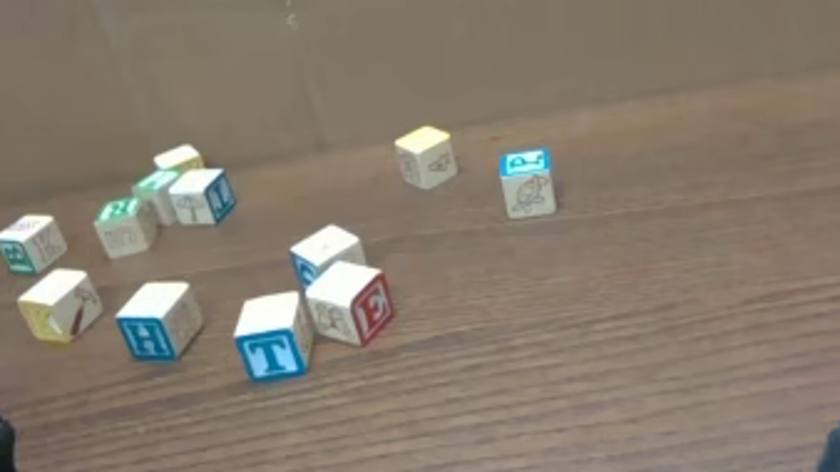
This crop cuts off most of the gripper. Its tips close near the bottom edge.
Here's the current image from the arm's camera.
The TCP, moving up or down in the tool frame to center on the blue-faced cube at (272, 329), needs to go 166 mm down.
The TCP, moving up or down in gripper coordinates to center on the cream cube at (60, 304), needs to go 198 mm down.
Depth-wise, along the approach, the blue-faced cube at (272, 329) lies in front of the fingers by 252 mm.
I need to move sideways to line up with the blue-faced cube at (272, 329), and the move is 83 mm left.
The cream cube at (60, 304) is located 436 mm from the end effector's fingertips.
